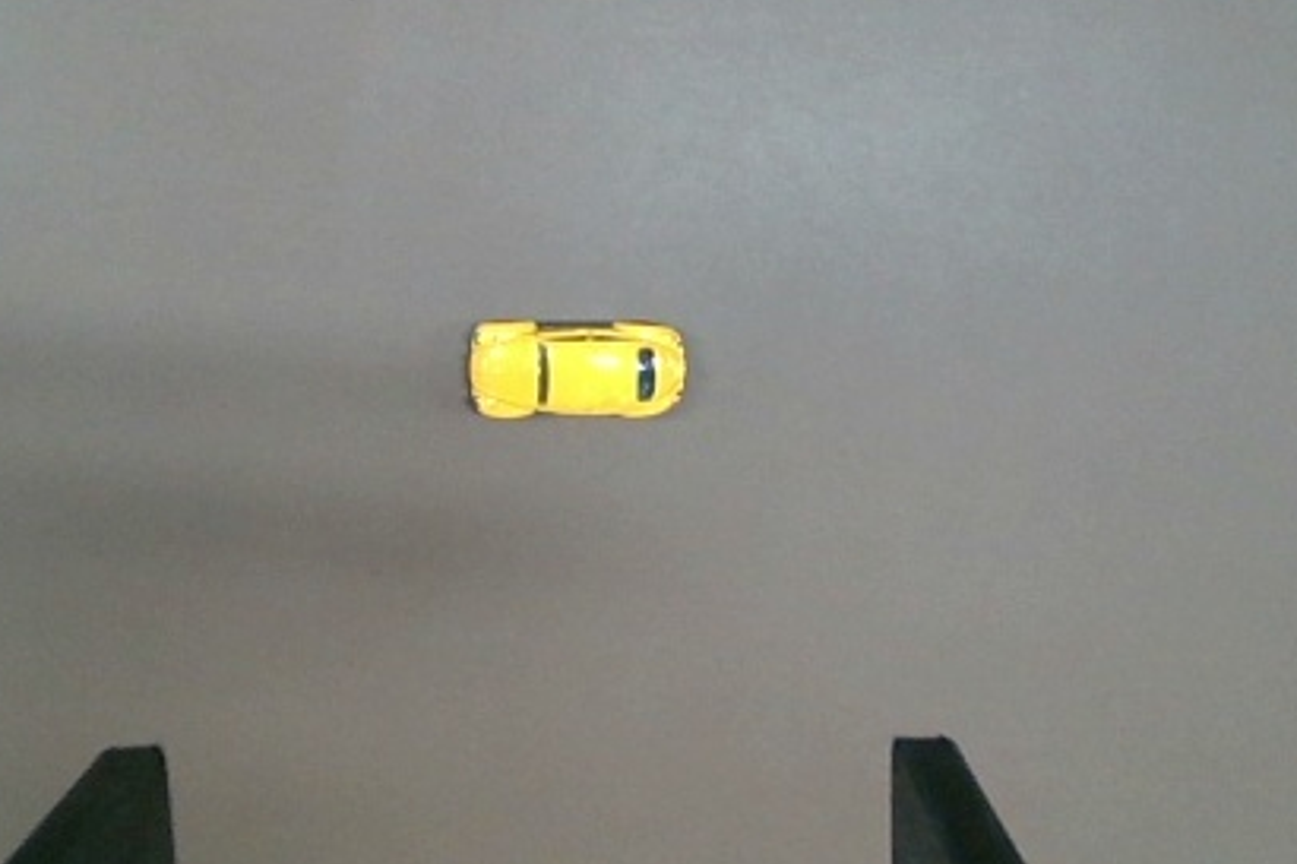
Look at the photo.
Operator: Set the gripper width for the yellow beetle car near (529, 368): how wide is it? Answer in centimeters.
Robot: 4.4
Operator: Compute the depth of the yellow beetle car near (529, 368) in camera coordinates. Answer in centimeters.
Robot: 60.3
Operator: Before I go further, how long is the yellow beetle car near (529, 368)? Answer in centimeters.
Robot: 10.7
